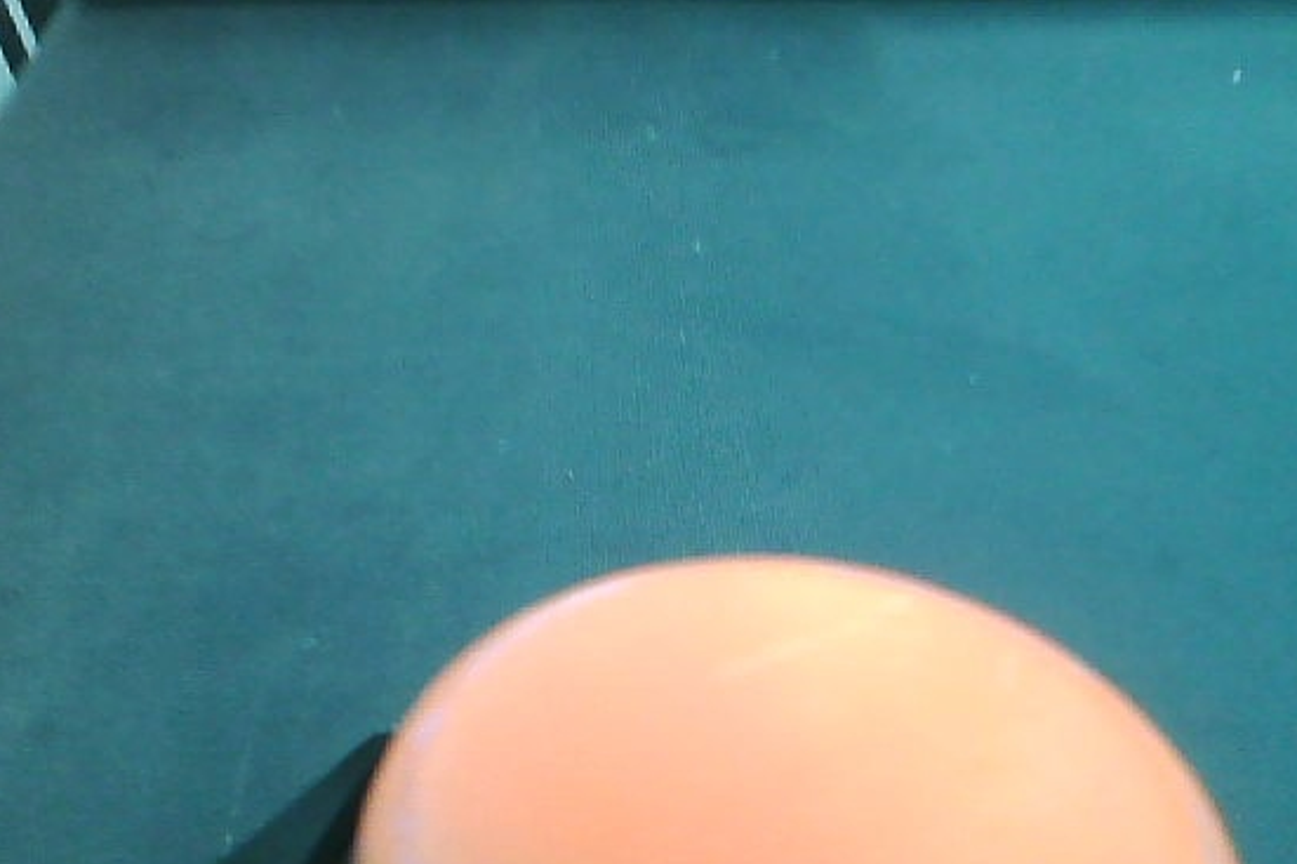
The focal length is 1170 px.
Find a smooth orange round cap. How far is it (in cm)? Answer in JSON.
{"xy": [740, 820], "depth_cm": 8.1}
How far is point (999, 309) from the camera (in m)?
0.62
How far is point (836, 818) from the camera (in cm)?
8.3
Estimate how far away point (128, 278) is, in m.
0.63
